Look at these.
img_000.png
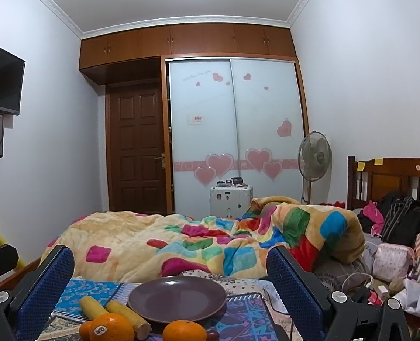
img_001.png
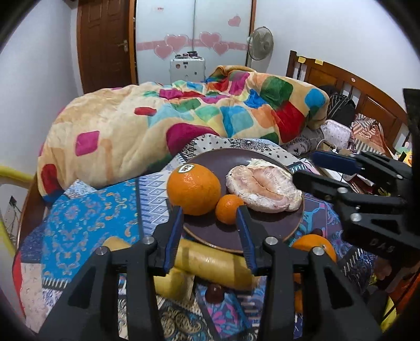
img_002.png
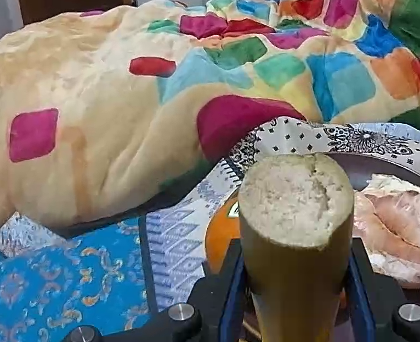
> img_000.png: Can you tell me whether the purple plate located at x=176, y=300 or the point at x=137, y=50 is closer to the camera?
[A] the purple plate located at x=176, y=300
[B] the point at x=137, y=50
A
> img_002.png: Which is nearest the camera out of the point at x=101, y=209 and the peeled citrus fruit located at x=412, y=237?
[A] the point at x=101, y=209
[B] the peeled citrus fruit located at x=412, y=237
B
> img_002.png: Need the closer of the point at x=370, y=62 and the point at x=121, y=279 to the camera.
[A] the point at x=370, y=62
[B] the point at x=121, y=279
B
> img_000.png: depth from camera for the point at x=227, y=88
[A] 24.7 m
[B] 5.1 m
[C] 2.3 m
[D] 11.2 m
C
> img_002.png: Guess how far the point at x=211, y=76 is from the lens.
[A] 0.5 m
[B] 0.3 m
A
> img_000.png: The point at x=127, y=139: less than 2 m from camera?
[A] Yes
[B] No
B
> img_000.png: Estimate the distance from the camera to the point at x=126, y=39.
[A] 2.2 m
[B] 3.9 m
A
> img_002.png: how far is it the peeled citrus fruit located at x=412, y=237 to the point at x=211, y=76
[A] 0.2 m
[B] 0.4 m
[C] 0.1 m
B
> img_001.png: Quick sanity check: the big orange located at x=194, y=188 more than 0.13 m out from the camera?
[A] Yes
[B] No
A
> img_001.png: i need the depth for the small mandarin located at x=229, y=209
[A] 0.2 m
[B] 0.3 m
A
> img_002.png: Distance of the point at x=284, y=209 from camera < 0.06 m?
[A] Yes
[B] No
B
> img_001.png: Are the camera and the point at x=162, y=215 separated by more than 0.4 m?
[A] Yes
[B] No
B
